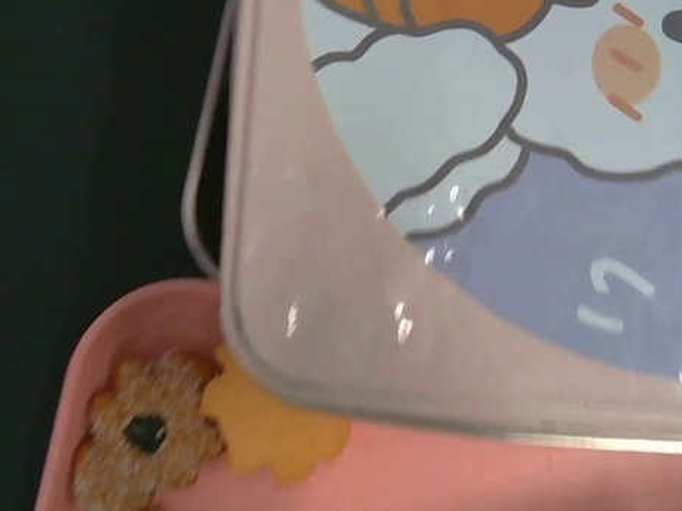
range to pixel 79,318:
7.3 inches
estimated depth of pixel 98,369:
7.1 inches
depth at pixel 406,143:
4.9 inches
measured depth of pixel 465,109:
5.0 inches
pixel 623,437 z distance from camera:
4.7 inches
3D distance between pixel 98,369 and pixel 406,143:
4.4 inches
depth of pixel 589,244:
5.0 inches
